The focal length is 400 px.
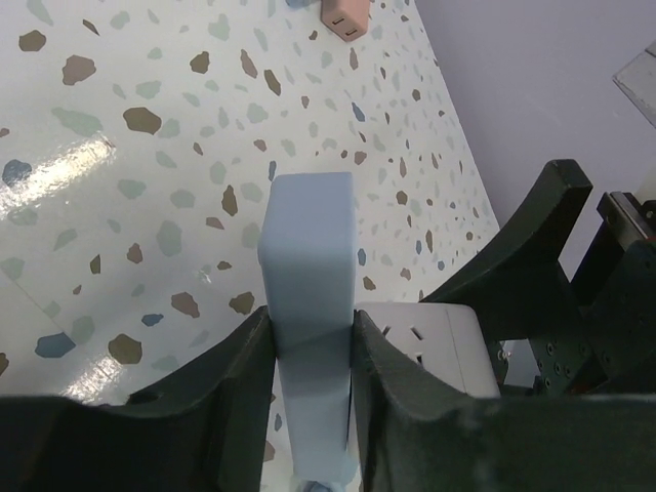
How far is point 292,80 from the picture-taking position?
0.323 m

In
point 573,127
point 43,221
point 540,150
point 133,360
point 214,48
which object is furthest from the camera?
point 540,150

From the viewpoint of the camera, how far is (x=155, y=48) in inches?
9.44

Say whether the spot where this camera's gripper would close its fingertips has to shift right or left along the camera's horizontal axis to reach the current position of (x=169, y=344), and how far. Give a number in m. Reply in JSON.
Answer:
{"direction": "left", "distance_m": 0.087}

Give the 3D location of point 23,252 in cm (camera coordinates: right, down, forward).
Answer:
(-14.5, 0.2, 18.4)

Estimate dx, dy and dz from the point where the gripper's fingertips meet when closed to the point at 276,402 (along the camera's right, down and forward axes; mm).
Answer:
(-33, 83, 132)

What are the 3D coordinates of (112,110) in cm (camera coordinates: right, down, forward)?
(-12.3, -7.7, 21.9)

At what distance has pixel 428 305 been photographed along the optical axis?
184 millimetres

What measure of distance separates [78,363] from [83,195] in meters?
0.085

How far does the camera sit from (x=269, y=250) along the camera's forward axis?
10.5 cm

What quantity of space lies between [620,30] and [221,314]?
1.690 feet

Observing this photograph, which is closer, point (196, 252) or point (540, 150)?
point (196, 252)

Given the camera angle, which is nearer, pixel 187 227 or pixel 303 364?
pixel 303 364

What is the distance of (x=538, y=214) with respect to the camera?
0.159 metres

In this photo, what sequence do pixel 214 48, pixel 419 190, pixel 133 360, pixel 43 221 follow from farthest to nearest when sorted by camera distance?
pixel 419 190 > pixel 214 48 > pixel 133 360 > pixel 43 221

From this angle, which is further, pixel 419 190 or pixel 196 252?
pixel 419 190

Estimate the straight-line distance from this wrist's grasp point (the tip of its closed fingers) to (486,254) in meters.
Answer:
0.087

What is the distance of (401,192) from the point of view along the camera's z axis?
0.426 metres

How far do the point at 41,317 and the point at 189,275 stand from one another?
7.7cm

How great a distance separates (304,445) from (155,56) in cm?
23.3

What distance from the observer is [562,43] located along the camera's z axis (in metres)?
0.470

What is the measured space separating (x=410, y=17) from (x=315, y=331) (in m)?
0.476

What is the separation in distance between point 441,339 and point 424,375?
91 mm

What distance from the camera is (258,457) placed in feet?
0.313

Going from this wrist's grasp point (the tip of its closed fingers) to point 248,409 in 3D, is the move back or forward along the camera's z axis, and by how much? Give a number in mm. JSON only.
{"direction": "back", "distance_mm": 64}

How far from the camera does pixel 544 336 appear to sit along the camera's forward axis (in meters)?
0.190

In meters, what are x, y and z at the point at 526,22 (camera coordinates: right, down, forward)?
(0.230, -0.272, 0.474)
